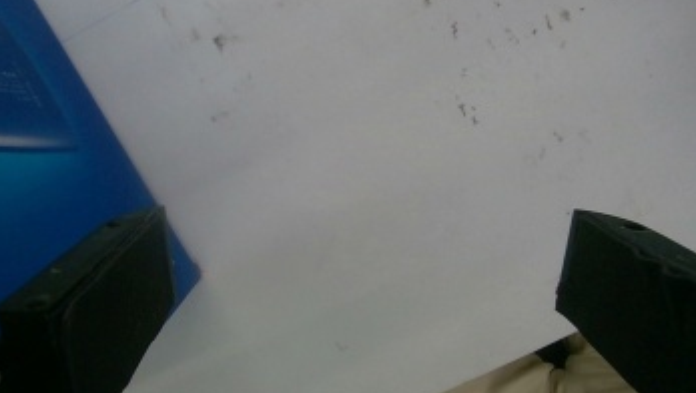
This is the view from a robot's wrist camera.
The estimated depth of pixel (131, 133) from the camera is 24.8 cm.
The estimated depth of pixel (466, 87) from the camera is 25.6 cm.
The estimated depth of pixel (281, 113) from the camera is 25.2 cm.
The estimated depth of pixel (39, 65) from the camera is 20.2 cm.
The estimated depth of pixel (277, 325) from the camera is 27.4 cm.
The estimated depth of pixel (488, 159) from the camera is 26.4 cm.
